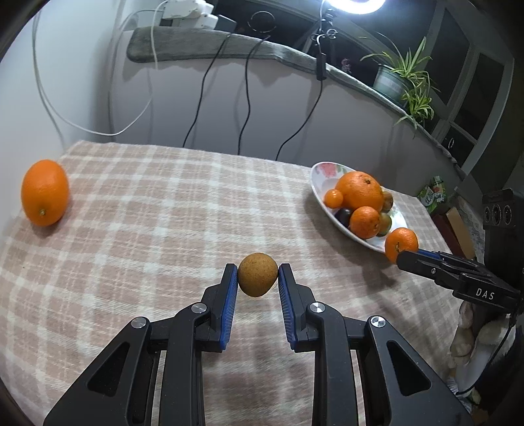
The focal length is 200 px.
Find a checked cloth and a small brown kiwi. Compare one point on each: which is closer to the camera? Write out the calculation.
Checked cloth: at (157, 229), depth ≈ 17.1 cm
Small brown kiwi: at (257, 274), depth ≈ 10.8 cm
Comparison: 10.8 < 17.1
Closer to the camera: small brown kiwi
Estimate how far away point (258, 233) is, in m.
0.205
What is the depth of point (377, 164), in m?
0.577
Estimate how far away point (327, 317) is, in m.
0.071
